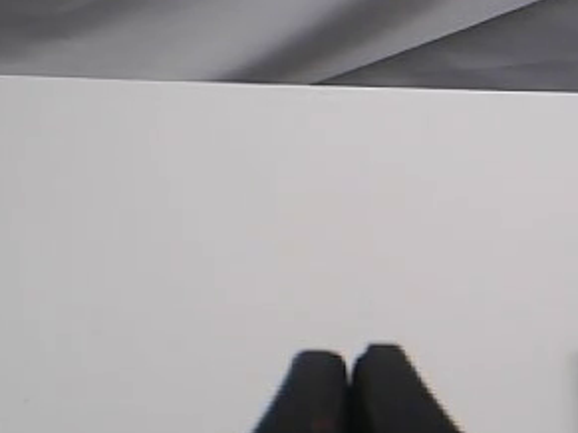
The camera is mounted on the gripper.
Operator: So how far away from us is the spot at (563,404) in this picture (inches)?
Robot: Around 15.5 inches.
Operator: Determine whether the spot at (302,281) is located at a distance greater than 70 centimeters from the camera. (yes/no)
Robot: No
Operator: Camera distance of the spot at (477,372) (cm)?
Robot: About 41.3 centimeters.
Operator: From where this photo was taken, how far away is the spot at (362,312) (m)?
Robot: Estimated at 0.459 meters.
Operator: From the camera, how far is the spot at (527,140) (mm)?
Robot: Approximately 580 millimeters.
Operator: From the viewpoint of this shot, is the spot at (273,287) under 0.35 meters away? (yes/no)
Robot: No
